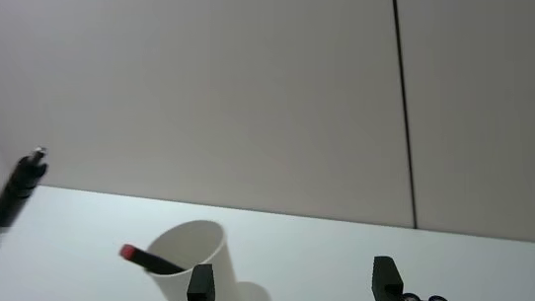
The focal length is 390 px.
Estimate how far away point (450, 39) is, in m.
0.37
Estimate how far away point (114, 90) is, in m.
0.64
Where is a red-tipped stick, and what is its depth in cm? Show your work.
Pixel: (143, 257)
Opposite edges: (119, 250), (176, 273)
Size in pixels = √((176 - 119)² + (273 - 250)²) = 61 px
Physical size ≈ 5.9 cm
Depth = focal length × physical size / size in pixels = 390 × 5.9 / 61 = 37.7 cm
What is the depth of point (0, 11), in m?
0.66
